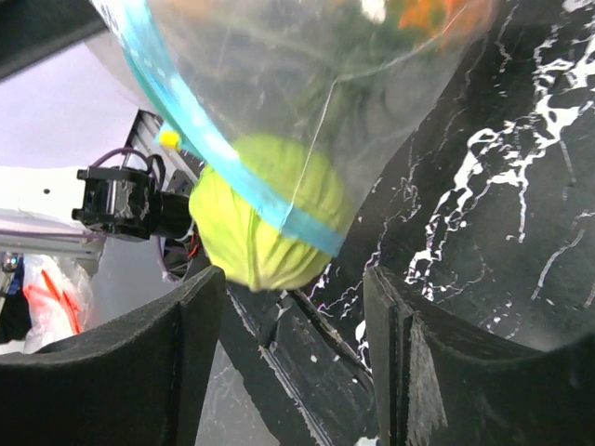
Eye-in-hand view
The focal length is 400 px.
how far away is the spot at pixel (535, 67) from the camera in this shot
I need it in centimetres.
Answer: 28.1 cm from the camera.
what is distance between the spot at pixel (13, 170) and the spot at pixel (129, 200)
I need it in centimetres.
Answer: Roughly 12.2 cm in a straight line.
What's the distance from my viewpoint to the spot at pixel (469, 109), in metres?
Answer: Around 0.312 m.
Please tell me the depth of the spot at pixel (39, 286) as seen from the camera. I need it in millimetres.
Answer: Close to 952 mm.
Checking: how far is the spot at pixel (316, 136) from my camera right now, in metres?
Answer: The spot at pixel (316, 136) sits about 0.211 m away.
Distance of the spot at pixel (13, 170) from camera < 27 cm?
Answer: no
